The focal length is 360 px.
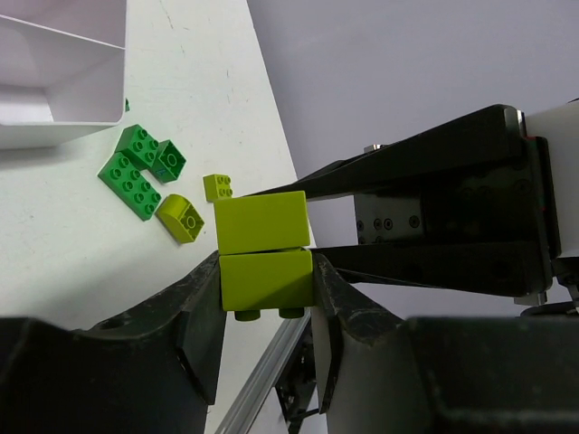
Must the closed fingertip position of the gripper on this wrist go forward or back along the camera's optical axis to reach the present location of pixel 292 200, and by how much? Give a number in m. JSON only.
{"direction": "back", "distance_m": 0.026}

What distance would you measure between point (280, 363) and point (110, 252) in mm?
335

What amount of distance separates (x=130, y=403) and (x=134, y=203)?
0.308 meters

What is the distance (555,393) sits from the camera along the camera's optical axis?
2.9 cm

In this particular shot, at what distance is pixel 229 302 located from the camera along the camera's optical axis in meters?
0.122

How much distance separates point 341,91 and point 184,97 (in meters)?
0.384

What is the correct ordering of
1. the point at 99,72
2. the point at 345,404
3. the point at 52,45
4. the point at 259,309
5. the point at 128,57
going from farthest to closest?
the point at 128,57
the point at 99,72
the point at 52,45
the point at 259,309
the point at 345,404

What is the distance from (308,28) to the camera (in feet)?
2.319

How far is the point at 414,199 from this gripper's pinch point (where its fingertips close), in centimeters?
8.2

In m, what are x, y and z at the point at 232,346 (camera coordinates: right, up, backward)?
(-0.065, -0.164, -0.461)

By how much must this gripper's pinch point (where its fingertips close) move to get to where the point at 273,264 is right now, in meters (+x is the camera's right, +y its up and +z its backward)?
(0.002, 0.002, 0.027)

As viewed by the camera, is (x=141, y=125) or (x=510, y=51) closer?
(x=141, y=125)

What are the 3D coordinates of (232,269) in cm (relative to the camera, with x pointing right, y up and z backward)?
(-1.7, -1.7, -12.2)

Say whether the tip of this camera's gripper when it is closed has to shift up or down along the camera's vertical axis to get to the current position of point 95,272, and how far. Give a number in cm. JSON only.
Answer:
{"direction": "down", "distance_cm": 2.8}

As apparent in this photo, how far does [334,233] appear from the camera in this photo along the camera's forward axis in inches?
32.77

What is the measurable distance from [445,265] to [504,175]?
1.70 inches

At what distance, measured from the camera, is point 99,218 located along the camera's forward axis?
31.2 cm

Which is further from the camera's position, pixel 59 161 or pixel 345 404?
pixel 59 161

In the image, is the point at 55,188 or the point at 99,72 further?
the point at 55,188

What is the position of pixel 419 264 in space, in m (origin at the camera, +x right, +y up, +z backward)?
(0.058, -0.019, -0.150)

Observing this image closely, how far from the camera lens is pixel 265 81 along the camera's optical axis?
689 millimetres

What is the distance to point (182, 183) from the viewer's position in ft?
1.384

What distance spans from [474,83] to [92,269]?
0.683 meters

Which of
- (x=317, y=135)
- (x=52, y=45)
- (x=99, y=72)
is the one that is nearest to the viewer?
(x=52, y=45)

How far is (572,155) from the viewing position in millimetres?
133

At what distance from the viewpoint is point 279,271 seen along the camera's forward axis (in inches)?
4.81

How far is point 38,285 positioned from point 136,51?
26.6 centimetres
